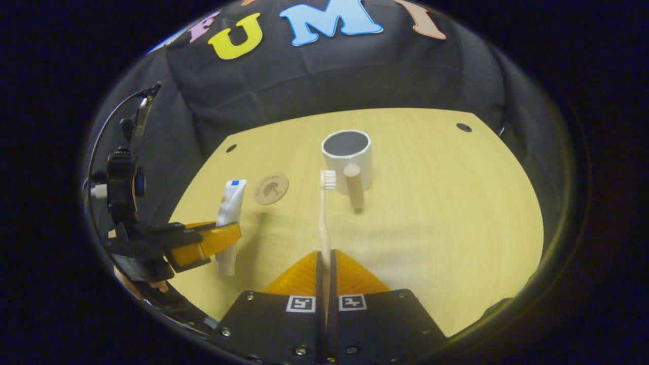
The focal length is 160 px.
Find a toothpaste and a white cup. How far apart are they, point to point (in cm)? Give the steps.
Toothpaste: pixel (228, 214), depth ≈ 21.7 cm
White cup: pixel (346, 143), depth ≈ 32.5 cm
Offset across the image ≈ 24.4 cm
Depth offset = 32.5 - 21.7 = 10.8 cm
Straight-line distance = sqrt(offset across the image^2 + depth offset^2) = sqrt(24.4^2 + 10.8^2) = 26.7 cm
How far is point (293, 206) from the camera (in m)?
0.344
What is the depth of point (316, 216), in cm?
31.3
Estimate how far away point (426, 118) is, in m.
0.437
